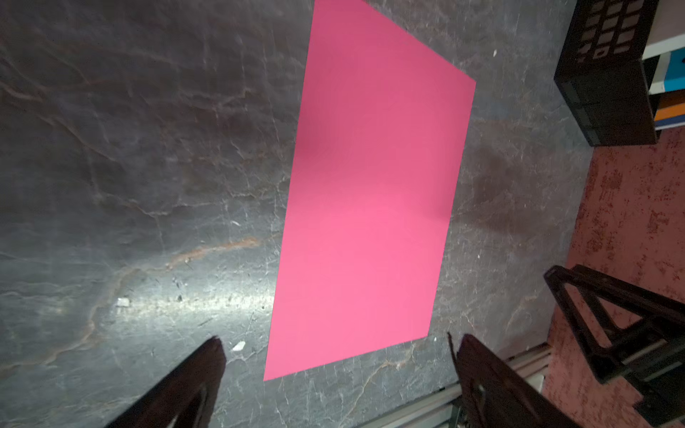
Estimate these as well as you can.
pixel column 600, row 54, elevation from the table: 5 cm
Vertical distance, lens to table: 18 cm
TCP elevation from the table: 11 cm
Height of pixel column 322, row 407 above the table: 0 cm
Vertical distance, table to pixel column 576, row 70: 3 cm
